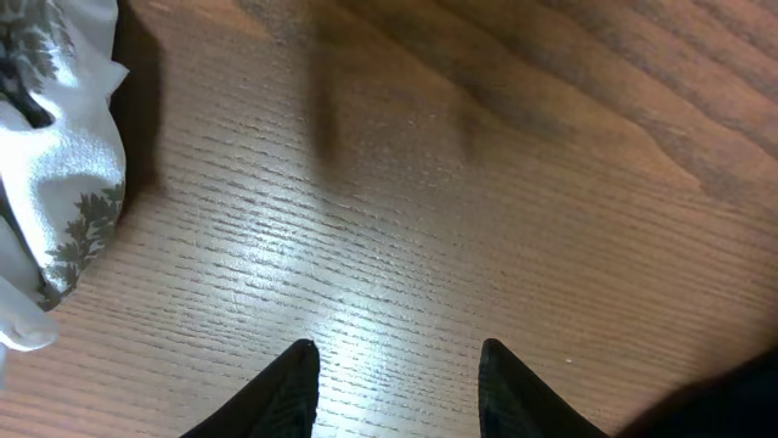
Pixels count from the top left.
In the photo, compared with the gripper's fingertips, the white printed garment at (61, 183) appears higher.
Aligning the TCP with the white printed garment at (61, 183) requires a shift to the left.
